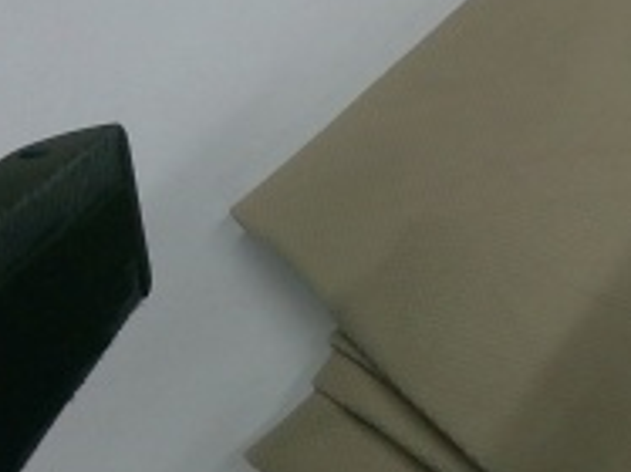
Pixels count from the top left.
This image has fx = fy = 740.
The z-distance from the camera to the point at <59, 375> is eight centimetres.
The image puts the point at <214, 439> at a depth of fourteen centimetres.
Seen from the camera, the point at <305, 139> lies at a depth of sixteen centimetres.
